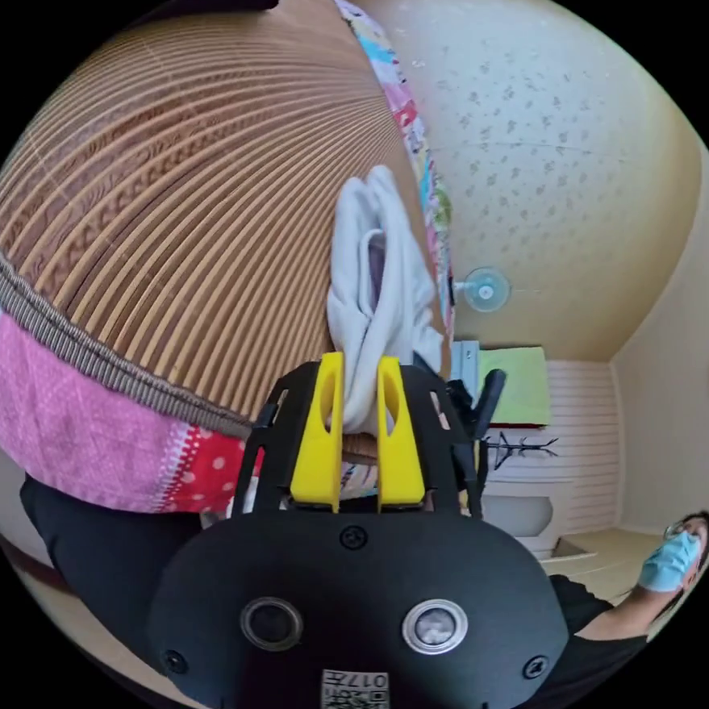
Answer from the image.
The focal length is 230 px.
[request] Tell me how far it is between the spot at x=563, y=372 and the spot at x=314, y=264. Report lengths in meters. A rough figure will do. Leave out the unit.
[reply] 3.1
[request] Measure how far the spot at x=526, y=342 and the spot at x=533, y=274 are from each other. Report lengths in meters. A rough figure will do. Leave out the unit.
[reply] 1.0
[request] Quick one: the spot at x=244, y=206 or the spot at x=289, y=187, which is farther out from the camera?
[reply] spot at x=289, y=187
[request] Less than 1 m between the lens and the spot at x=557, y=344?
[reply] no
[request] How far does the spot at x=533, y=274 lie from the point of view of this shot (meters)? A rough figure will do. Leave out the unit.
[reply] 1.4
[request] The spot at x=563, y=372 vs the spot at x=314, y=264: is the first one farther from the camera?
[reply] yes
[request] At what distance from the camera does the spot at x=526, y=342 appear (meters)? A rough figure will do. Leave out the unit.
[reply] 2.1
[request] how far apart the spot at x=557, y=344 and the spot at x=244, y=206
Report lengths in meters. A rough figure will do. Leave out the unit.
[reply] 2.9
